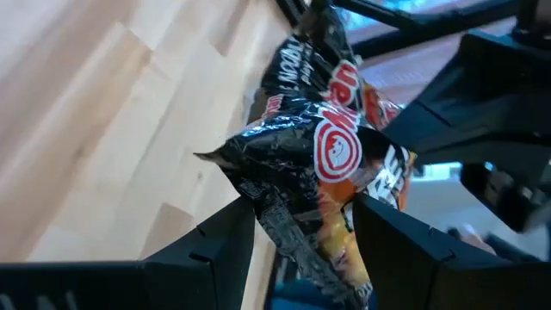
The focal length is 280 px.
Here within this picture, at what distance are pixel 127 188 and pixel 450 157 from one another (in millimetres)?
278

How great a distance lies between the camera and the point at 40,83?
224 mm

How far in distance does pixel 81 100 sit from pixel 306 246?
0.825 feet

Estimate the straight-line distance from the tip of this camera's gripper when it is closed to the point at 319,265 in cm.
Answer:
2.4

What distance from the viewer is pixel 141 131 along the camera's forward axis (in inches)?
11.72

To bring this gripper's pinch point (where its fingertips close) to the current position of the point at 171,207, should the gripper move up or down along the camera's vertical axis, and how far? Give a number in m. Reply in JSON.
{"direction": "down", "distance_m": 0.038}

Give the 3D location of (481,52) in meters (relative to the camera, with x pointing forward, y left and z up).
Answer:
(0.140, -0.103, 0.053)

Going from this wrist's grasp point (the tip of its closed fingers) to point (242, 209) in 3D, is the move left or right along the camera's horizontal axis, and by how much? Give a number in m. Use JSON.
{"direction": "left", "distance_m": 0.021}

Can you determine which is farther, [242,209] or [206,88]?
[206,88]

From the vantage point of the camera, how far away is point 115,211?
0.875 feet

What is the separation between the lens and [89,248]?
0.805 ft

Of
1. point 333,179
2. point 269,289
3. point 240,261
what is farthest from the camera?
point 269,289

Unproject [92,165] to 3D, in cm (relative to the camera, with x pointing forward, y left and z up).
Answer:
(25.3, 17.0, -0.7)

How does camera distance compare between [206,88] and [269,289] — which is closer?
[206,88]

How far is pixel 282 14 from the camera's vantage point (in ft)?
1.99

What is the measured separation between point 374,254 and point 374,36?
0.66m

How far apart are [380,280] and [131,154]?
27.5 centimetres

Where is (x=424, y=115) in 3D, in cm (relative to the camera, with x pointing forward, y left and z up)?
(14.5, -7.7, 2.2)

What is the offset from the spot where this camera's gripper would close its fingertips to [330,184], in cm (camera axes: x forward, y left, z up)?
(-0.8, -0.9, 0.9)

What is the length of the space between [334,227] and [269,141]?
4.2 cm

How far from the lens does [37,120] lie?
0.724 ft

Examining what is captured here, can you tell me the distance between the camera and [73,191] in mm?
238

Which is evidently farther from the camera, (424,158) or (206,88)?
(206,88)

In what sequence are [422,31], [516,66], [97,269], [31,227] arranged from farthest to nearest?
[422,31] > [31,227] > [516,66] > [97,269]

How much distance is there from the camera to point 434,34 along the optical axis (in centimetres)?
58.2

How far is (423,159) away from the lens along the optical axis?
143mm

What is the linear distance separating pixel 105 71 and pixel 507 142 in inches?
12.70
